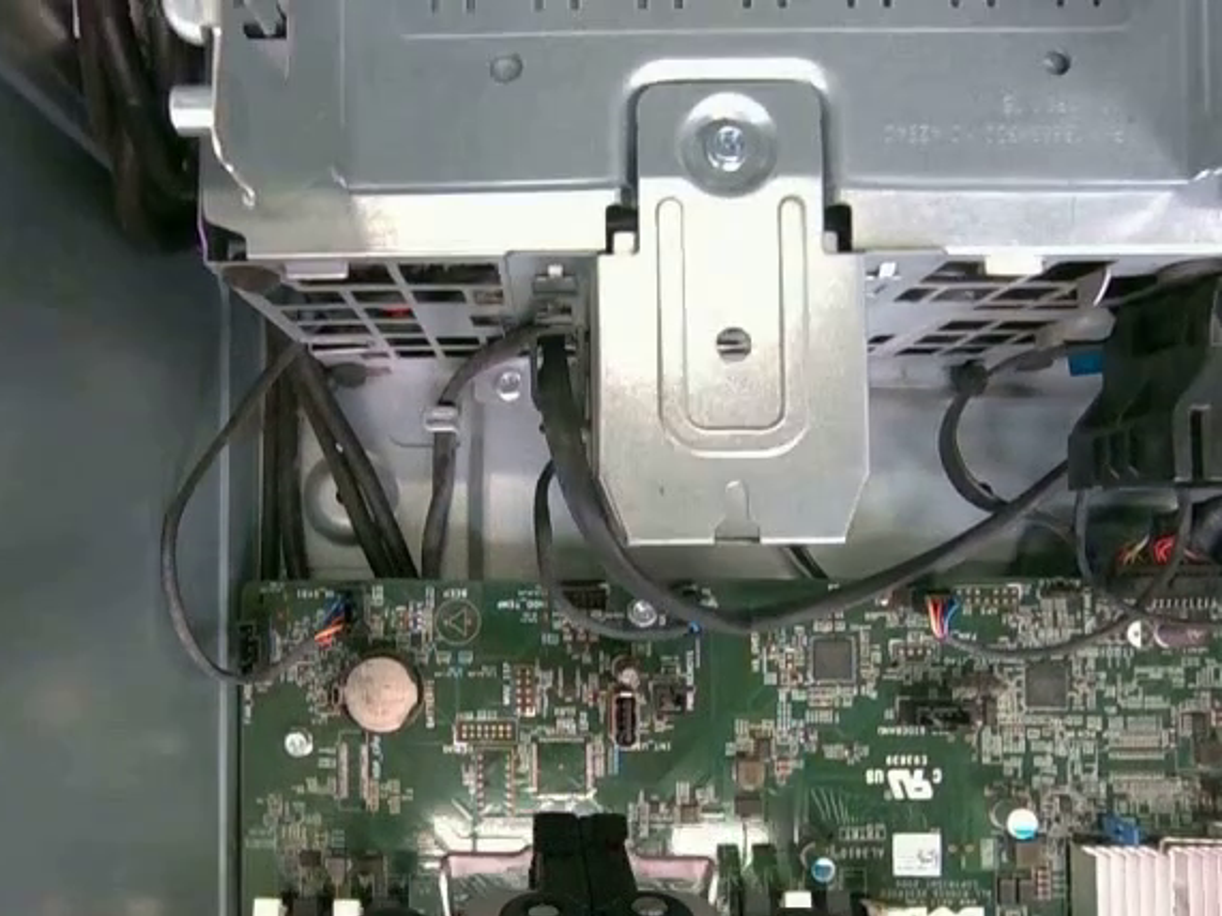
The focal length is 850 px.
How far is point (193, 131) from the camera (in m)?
0.10
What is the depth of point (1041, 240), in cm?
15.5
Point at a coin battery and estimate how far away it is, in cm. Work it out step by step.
Pixel: (379, 688)
Edge pixels: (354, 666), (408, 721)
Size in pixels = √((408 − 354)² + (721 − 666)²) = 77 px
Actual size ≈ 2.1 cm
Distance from the camera = focal length × actual size ÷ size in pixels = 850 × 2.1 ÷ 77 = 23.2 cm
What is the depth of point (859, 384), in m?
0.15
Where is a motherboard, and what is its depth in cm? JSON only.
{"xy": [816, 705], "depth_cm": 23.1}
